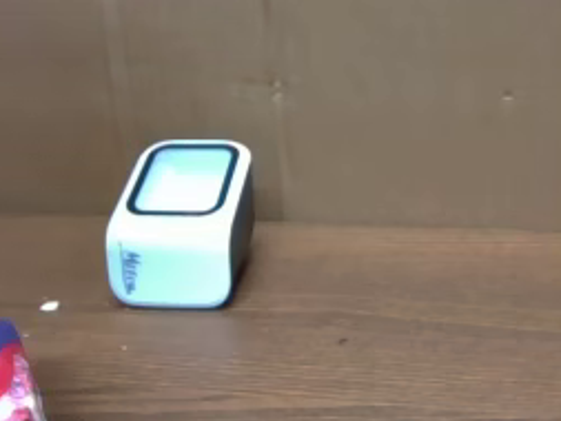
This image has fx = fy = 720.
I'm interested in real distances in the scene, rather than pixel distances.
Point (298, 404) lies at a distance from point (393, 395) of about 5.5 cm.
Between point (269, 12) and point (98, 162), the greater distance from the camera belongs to point (98, 162).
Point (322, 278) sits 55.3 cm from the camera.
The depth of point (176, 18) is 62.6 cm.
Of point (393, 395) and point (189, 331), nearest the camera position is point (393, 395).
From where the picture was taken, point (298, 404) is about 40.9 cm away.
